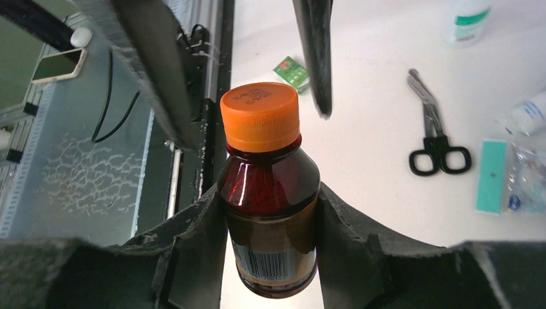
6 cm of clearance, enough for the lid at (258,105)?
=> yep
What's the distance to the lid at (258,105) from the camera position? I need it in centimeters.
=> 9.5 cm
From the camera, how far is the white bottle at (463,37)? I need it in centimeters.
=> 33.0 cm
